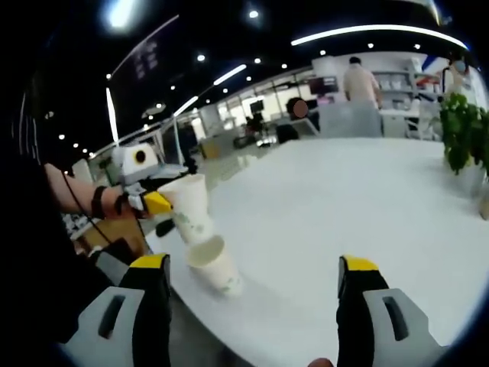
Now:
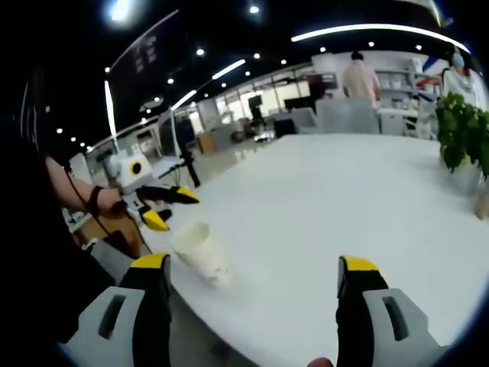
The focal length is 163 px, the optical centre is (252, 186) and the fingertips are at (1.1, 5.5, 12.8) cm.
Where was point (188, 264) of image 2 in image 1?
[195, 275]
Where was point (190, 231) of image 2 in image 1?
[197, 240]
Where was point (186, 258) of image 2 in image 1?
[193, 270]
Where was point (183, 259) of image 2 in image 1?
[191, 271]
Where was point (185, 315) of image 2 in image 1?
[190, 324]
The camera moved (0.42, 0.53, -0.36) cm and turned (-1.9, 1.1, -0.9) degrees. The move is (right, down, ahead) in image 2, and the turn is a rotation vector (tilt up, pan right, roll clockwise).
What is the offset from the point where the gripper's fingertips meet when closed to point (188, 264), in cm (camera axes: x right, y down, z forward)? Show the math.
Same point in image 1: (195, 275)
Lens distortion: too large to triangulate
Estimated depth ≈ 22.1 cm
Right of the camera ≈ -10.2 cm
Down from the camera ≈ 12.3 cm
From the fingertips = (right, down, depth) − fingertips = (-10.2, 12.3, 22.1) − (1.1, 5.5, 12.8) = (-11.3, 6.8, 9.3) cm
Is that point where the fingertips would close? no
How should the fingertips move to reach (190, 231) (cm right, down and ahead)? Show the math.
Same point in image 1: (197, 240)
Lens distortion: small
Corrected for the turn = (197, 240) rotated by (1.9, -1.1, 0.9) degrees = (193, 234)
Shift in x = 193 − 190 = 3 px, too small to triangulate
Estimated depth ≈ 26.1 cm
Right of the camera ≈ -10.8 cm
Down from the camera ≈ 7.9 cm
From the fingertips = (right, down, depth) − fingertips = (-10.8, 7.9, 26.1) − (1.1, 5.5, 12.8) = (-11.9, 2.4, 13.3) cm
Is that point where the fingertips would close? no
